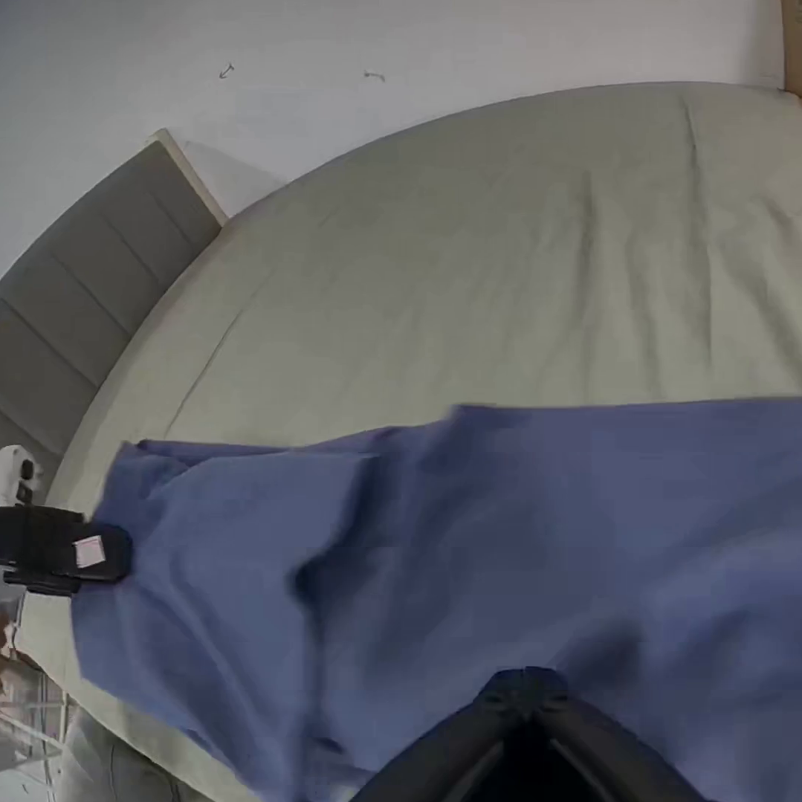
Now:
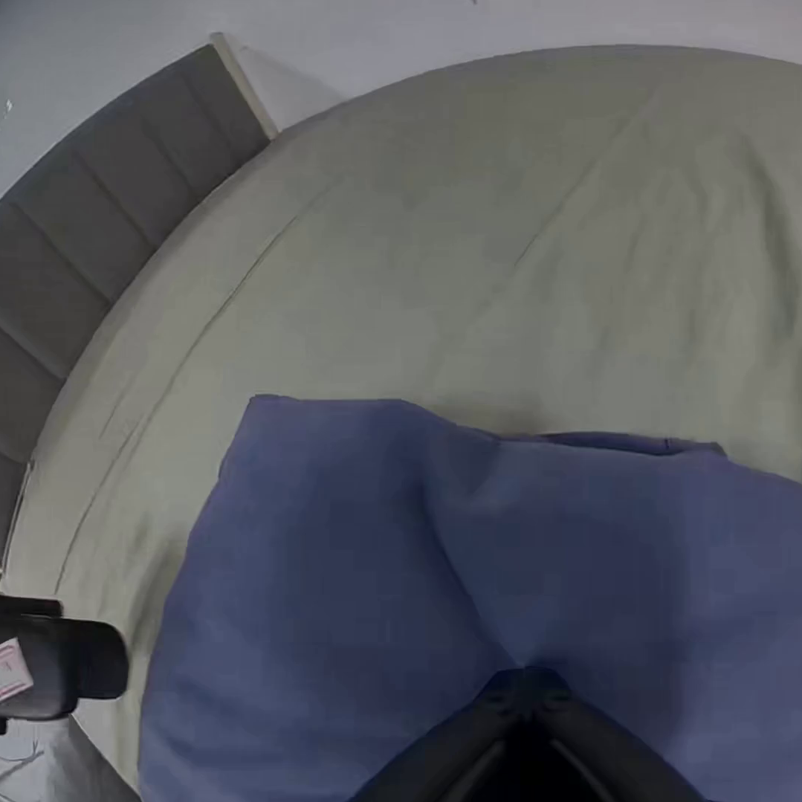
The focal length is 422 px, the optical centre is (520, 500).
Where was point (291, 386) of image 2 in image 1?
[250, 428]
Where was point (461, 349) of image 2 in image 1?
[356, 385]
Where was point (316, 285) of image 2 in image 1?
[264, 355]
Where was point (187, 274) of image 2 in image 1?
[163, 354]
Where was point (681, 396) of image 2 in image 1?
[490, 386]
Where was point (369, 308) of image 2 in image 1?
[300, 366]
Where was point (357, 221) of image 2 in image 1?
[292, 300]
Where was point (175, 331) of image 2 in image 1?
[159, 401]
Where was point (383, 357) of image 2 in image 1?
[308, 398]
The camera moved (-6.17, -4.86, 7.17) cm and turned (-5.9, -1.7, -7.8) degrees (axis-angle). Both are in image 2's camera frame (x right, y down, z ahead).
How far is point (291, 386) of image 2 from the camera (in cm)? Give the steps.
Match in image 1: (250, 428)
Lens distortion: too large to triangulate
Estimated depth ≈ 20.6 cm
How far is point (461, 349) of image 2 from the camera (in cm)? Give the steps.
Match in image 1: (356, 385)
Lens distortion: too large to triangulate
Estimated depth ≈ 18.6 cm
